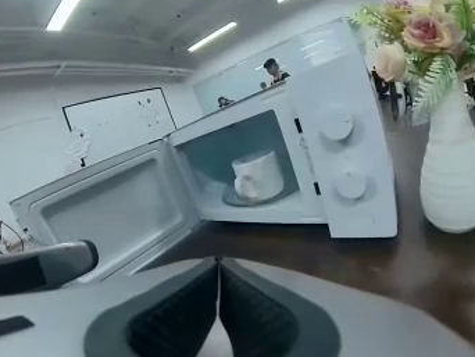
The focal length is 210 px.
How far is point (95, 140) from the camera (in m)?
1.900
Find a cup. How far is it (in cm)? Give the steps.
Position in the image: (254, 172)
Opposite edges: (233, 185), (281, 171)
Span in the image = sqrt((281 - 233)^2 + (185 - 171)^2) = 50 px
Physical span ≈ 10.1 cm
Distance = focal length * physical span / span in the image = 210 * 10.1 / 50 = 42.4 cm
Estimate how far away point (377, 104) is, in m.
0.200
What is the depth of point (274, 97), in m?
0.304
